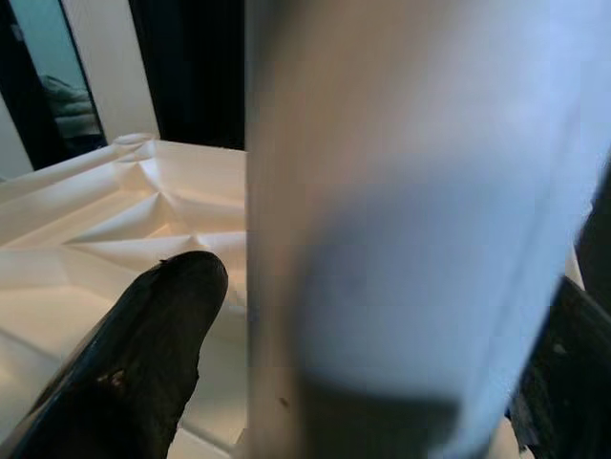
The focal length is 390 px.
- Taking depth into account, what's the distance between the spot at (x=412, y=426) and the spot at (x=144, y=316)? Tell me briefly.
- I'd say 5cm.
- Tell me how far into the scene the spot at (x=454, y=439) sits, measured from the camera. Tell me briefly.
- The camera is 7cm from the spot at (x=454, y=439).
- How far does the spot at (x=412, y=426) lie from the point of view of this shot? Tell me briefly.
- It's about 6cm away.
- Let me check the distance from the spot at (x=486, y=441) to the spot at (x=177, y=278). Tell me briefly.
- I'd say 7cm.
- What's the camera depth reading for the spot at (x=486, y=441)? Tell me briefly.
- Somewhere near 7cm.
- the camera and the spot at (x=156, y=287) more than 4.6cm apart? Write 1 for yes and 0 for no.
- 1
- The spot at (x=144, y=316) is how far from the camera? Tell me briefly.
- The camera is 7cm from the spot at (x=144, y=316).
